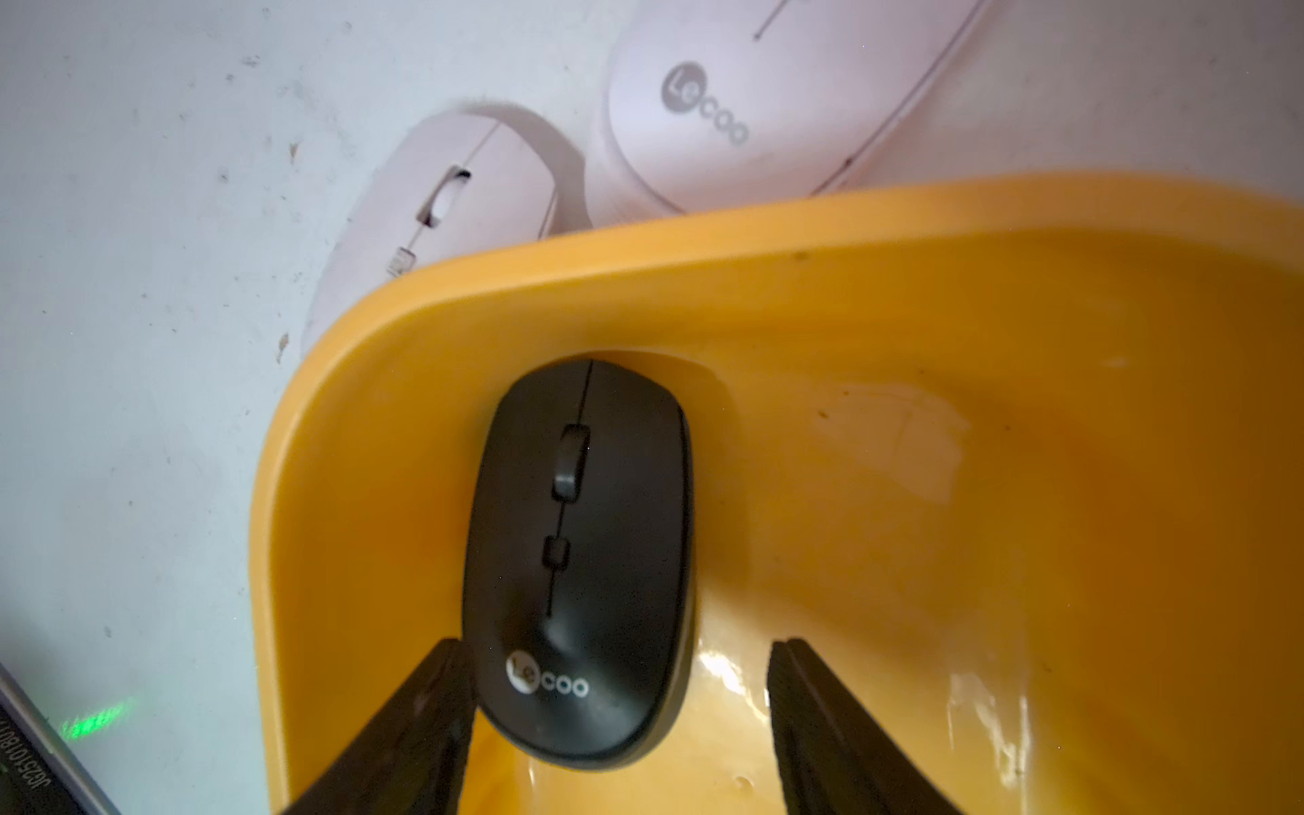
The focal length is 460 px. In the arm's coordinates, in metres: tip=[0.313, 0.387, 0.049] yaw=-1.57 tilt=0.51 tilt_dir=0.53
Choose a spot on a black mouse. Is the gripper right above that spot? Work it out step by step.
Black mouse: pixel (577, 551)
Where the gripper would land: (642, 647)
Error right in the picture ≈ -0.017 m
Error up in the picture ≈ 0.018 m
Picture right, in the arm's axes = (cos(yaw), sin(yaw)) = (cos(-1.57), sin(-1.57)) = (0.001, -1.000)
Picture up, in the arm's axes = (-sin(yaw), cos(yaw)) = (1.000, 0.001)
Move = error right × picture right + error up × picture up = -0.017 × (0.001, -1.000) + 0.018 × (1.000, 0.001) = (0.018, 0.017) m
Goal = tip + move = (0.313, 0.387) + (0.018, 0.017) = (0.331, 0.404) m
Distance to move = √(0.018² + 0.017²) = 0.025 m
Lined up (within 0.02 m)? 0.025 ≥ 0.02, so no
